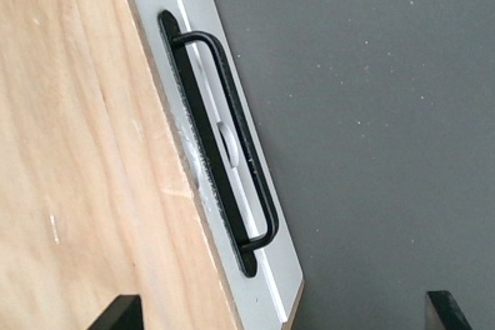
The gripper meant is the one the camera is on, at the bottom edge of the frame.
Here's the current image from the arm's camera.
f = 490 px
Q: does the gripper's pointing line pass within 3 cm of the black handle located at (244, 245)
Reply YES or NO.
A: NO
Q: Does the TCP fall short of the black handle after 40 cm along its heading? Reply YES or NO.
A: NO
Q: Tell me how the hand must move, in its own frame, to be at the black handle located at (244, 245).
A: 4.4 cm left, 3.3 cm down, 19.5 cm forward
